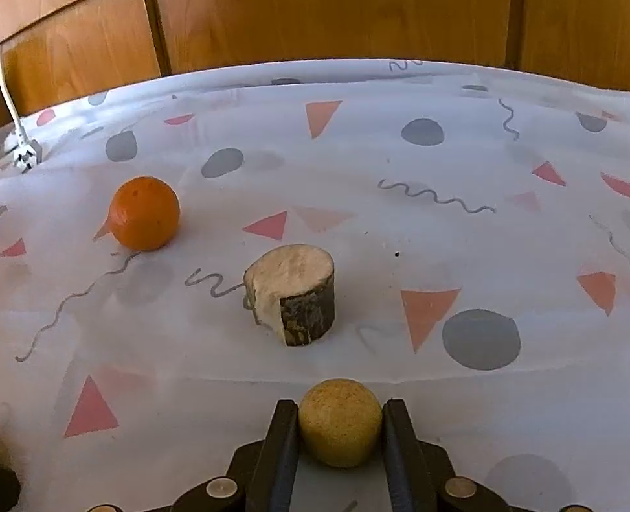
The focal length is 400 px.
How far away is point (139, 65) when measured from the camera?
401 mm

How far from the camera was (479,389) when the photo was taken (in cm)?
12.0

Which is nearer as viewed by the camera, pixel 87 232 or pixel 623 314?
pixel 623 314

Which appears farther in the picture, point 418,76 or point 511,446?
point 418,76

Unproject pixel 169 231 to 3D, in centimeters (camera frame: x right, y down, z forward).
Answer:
(-7.5, -1.4, 19.6)

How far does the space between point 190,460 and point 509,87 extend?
0.400 meters

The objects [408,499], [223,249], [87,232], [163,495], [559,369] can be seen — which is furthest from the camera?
[87,232]

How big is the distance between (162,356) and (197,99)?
0.300 meters

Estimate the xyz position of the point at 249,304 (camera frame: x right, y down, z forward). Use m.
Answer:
(-0.027, 0.020, 0.162)

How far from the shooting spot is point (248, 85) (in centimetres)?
38.6

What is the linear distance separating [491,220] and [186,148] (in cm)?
21.4

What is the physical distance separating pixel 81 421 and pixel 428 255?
161 millimetres

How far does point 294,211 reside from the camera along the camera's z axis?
0.696 feet

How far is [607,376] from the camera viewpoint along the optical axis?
0.114 meters

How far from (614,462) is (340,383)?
9.6 cm

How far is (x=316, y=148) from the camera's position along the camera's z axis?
26.3 cm

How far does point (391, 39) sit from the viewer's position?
14.38 inches

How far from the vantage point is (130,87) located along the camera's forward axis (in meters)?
0.387

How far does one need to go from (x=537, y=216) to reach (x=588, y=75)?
30.0 cm

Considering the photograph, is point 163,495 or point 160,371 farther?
point 160,371

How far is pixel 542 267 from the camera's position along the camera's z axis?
0.162 meters

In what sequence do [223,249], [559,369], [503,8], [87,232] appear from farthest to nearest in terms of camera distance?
[503,8], [87,232], [223,249], [559,369]

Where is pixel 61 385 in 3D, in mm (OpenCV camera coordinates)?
(-104, 49, 132)
